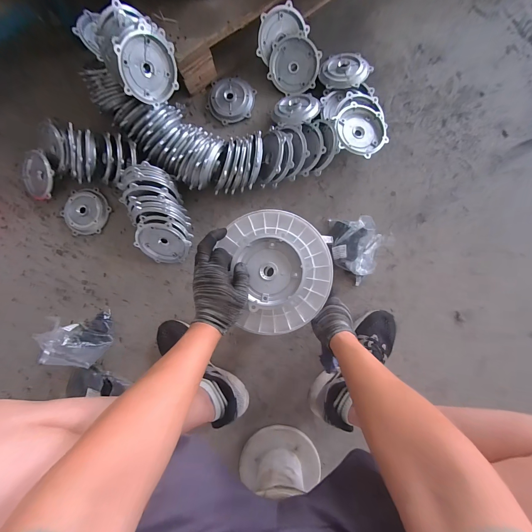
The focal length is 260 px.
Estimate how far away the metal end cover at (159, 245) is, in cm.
65.4
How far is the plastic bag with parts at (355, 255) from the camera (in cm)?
63.2
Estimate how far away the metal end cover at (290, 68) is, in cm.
68.1
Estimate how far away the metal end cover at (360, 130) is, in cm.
62.4
